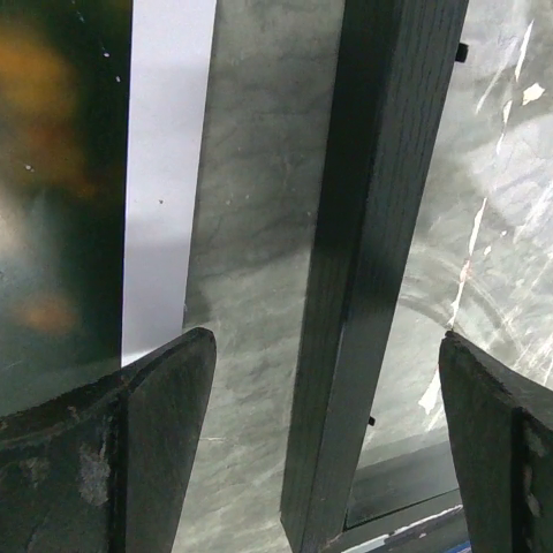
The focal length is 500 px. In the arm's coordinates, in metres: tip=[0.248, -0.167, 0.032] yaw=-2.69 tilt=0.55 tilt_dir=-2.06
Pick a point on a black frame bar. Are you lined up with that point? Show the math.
Black frame bar: at (401, 33)
Going straight down, the gripper lands at: (311, 321)
Gap right in the image ≈ 0.016 m
Gap up in the image ≈ 0.082 m
Image right, in the arm's axes = (cos(yaw), sin(yaw)) = (cos(-2.69), sin(-2.69)) = (-0.900, -0.436)
Image up, in the arm's axes = (-sin(yaw), cos(yaw)) = (0.436, -0.900)
Move = gap right × image right + gap up × image up = 0.016 × (-0.900, -0.436) + 0.082 × (0.436, -0.900) = (0.021, -0.081) m
Goal = tip + move = (0.248, -0.167) + (0.021, -0.081) = (0.269, -0.248) m
Length of the move = √(0.021² + (-0.081)²) = 0.084 m
Lined up (within 0.02 m)? 0.084 ≥ 0.02, so no
